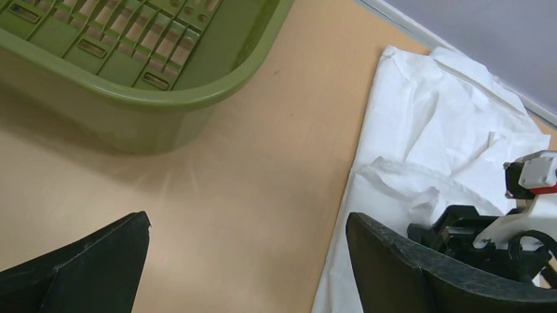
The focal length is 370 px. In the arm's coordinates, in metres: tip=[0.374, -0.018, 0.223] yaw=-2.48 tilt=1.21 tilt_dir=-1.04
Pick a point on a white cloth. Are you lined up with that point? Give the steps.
White cloth: pixel (441, 129)
Going straight down, the gripper lands at: (185, 260)
Error right in the image ~ 0.311 m
Error up in the image ~ 0.167 m
Image right, in the arm's axes = (cos(yaw), sin(yaw)) = (cos(-2.48), sin(-2.48)) = (-0.789, -0.614)
Image up, in the arm's axes = (-sin(yaw), cos(yaw)) = (0.614, -0.789)
Move = error right * image right + error up * image up = 0.311 * (-0.789, -0.614) + 0.167 * (0.614, -0.789) = (-0.143, -0.323) m
Target = tip + move = (0.374, -0.018) + (-0.143, -0.323) = (0.231, -0.341) m
Length of the move = sqrt((-0.143)**2 + (-0.323)**2) = 0.353 m
Lined up (within 0.02 m)? 0.353 >= 0.02, so no
